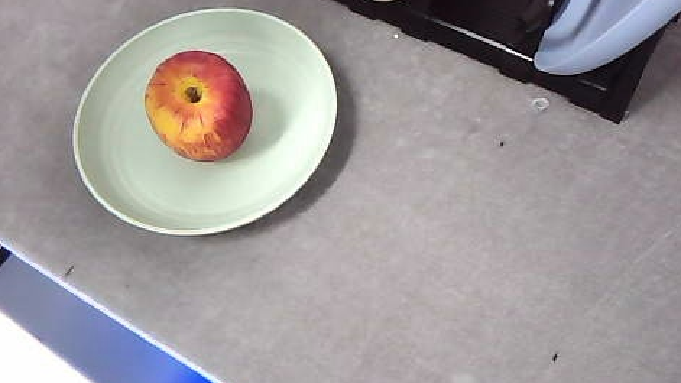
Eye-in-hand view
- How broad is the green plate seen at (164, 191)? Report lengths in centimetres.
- 19.4 cm
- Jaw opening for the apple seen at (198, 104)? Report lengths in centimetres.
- 6.9 cm
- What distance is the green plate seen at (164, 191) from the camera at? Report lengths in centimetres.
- 48.6 cm
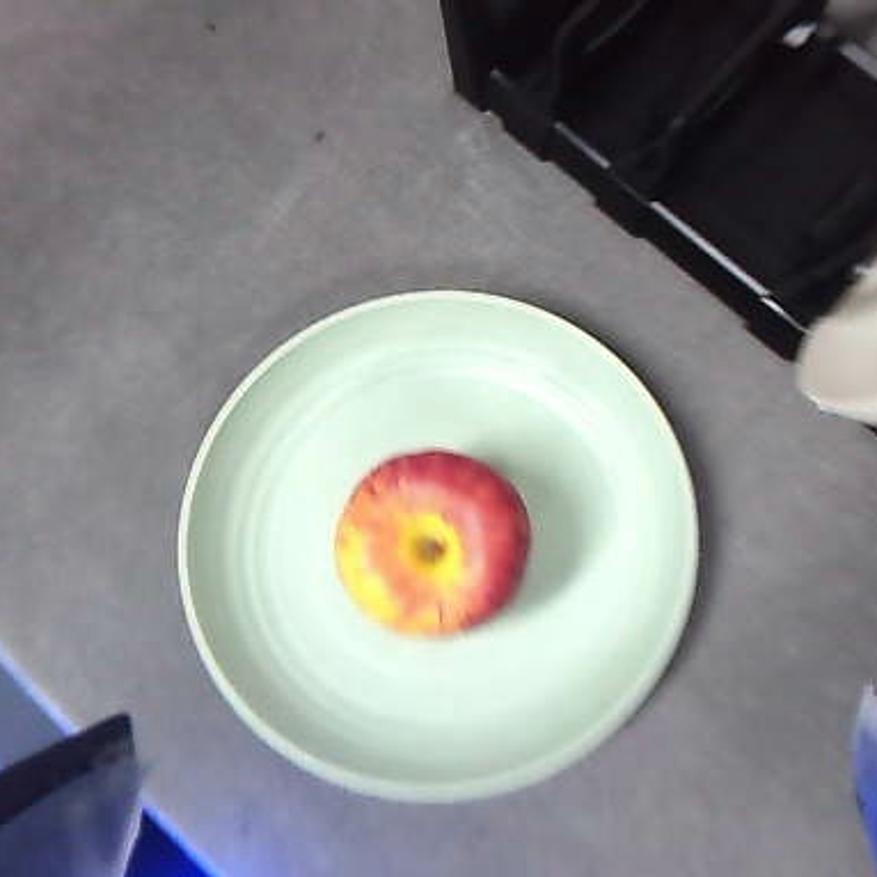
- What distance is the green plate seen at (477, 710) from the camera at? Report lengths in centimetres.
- 40.1 cm
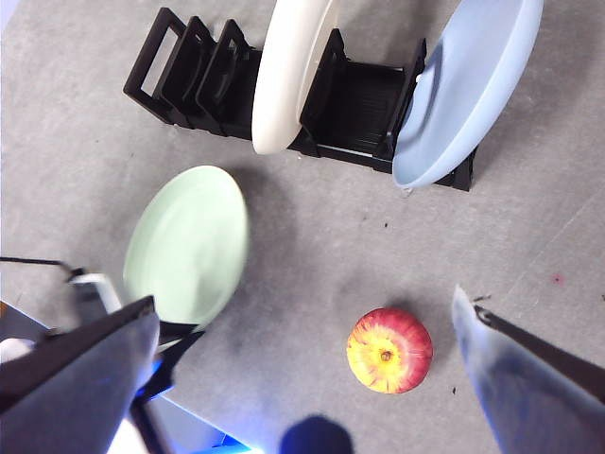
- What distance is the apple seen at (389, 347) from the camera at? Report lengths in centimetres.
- 34.8 cm
